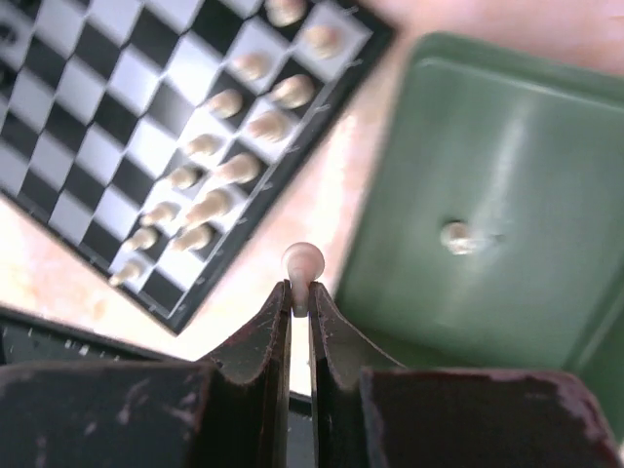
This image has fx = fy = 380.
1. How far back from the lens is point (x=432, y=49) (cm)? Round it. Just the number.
21
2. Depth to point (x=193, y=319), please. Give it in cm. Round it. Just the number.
33
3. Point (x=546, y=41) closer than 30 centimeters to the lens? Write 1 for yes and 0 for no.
1
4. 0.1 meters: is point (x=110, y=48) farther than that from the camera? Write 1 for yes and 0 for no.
1
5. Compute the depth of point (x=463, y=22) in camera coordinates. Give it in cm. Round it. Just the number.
22
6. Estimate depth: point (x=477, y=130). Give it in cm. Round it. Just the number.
23
